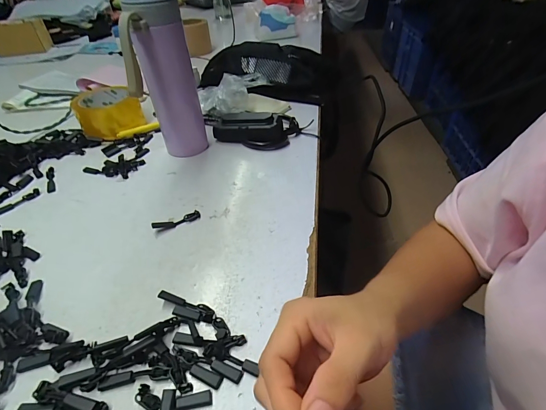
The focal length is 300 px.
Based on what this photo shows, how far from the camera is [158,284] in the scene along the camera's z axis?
0.285m

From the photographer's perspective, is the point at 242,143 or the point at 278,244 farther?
the point at 242,143

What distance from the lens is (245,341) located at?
24.2 cm

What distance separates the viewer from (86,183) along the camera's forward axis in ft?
1.353

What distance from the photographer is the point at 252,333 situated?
0.811ft

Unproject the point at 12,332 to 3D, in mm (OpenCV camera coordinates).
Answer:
(-213, 105, 244)

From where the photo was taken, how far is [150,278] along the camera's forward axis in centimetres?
29.1

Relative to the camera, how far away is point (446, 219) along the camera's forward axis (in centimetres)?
31.0

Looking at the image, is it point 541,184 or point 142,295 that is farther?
point 142,295

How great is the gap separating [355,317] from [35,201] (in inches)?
16.47

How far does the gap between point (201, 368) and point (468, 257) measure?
25.8 centimetres

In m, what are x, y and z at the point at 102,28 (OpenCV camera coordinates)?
(-0.595, -0.618, 1.042)

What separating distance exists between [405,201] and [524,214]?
1.715 meters

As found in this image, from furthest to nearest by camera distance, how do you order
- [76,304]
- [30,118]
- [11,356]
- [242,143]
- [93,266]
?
[30,118] → [242,143] → [93,266] → [76,304] → [11,356]

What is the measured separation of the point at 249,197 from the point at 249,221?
43 millimetres

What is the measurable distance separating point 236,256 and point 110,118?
0.360 metres

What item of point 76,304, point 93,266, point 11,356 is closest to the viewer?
point 11,356

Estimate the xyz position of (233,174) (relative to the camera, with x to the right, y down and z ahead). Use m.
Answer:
(-0.055, -0.042, 0.411)

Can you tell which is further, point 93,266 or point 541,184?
point 93,266

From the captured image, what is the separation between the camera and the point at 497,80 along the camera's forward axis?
1.137 meters

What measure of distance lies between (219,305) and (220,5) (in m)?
1.277

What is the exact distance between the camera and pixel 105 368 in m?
0.226

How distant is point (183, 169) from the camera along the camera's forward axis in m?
0.427
